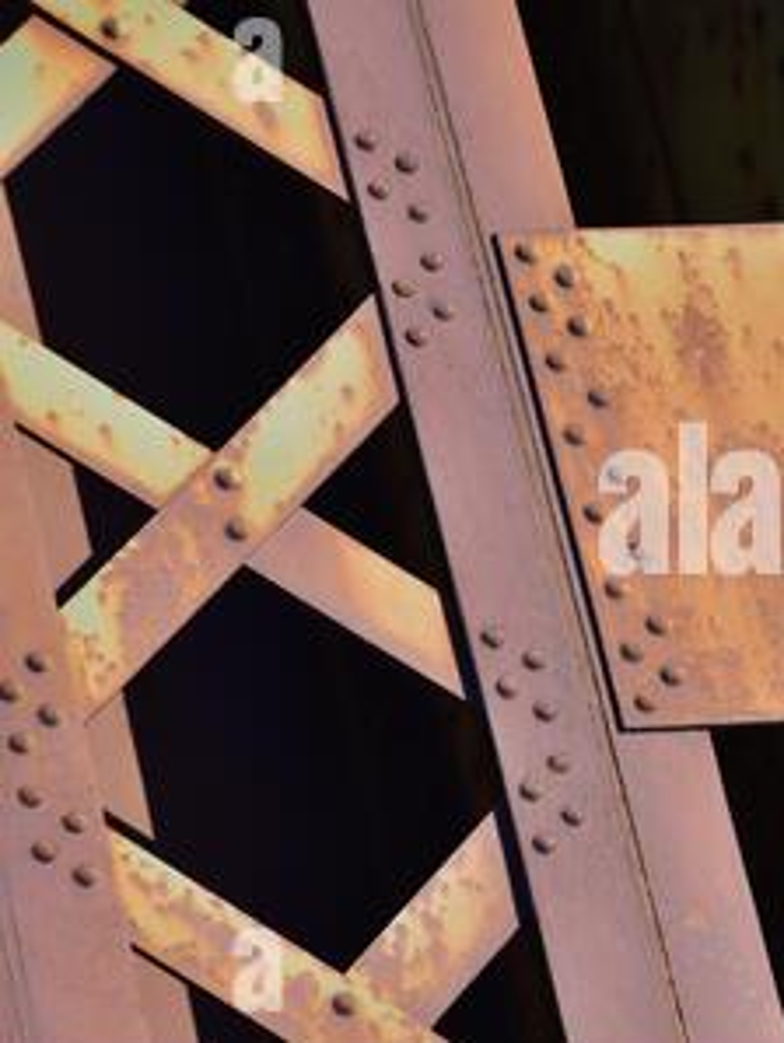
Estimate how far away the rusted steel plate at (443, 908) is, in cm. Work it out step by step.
Edges: (496, 817), (351, 980)
True span ≈ 33.7 cm
Apparent span = √((496 - 351)² + (980 - 817)²) = 218 px
Focal length ≈ 4500 px
Depth = focal length · true span / apparent span = 4500 · 33.7 / 218 = 695.6 cm
